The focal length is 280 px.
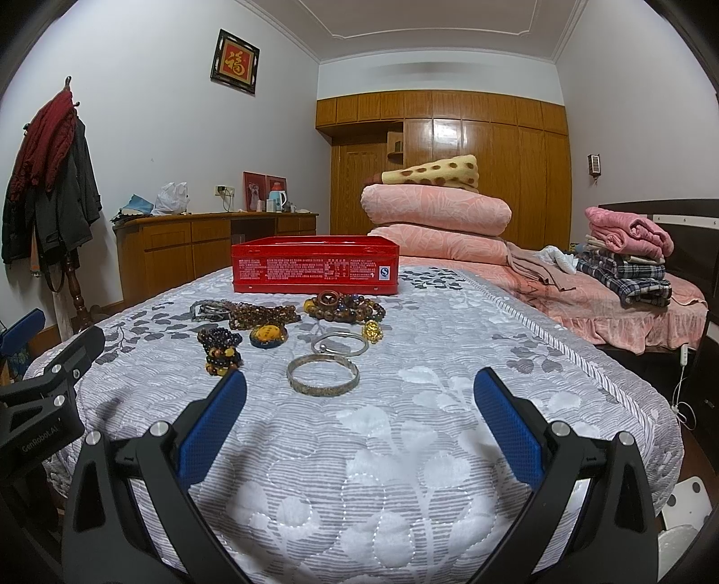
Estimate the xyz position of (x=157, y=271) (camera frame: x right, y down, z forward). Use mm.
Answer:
(-1209, -138, 1320)

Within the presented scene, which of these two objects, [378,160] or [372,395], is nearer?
[372,395]

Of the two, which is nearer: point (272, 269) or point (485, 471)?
point (485, 471)

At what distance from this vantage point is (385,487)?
3.61 inches

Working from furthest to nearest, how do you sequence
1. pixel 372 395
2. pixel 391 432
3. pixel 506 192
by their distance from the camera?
pixel 506 192
pixel 372 395
pixel 391 432

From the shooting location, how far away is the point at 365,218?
160.10 inches

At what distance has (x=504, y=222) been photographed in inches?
38.82

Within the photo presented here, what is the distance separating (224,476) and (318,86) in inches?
182.08

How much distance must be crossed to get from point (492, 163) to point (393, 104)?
1533 mm

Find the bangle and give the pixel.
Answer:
[322,381]

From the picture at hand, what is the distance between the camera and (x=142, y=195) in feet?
4.74

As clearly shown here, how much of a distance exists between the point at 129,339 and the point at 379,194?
1.09 meters

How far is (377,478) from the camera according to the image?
96 mm

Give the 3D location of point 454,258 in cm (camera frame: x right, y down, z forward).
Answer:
(38.2, -15.0, 108.3)

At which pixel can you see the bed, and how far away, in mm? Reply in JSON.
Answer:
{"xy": [427, 449], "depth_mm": 110}

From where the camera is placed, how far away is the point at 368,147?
3776mm

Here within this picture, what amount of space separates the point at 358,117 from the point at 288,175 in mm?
1319

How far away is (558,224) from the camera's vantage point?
278.4 centimetres

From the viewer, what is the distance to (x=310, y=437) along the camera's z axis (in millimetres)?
117
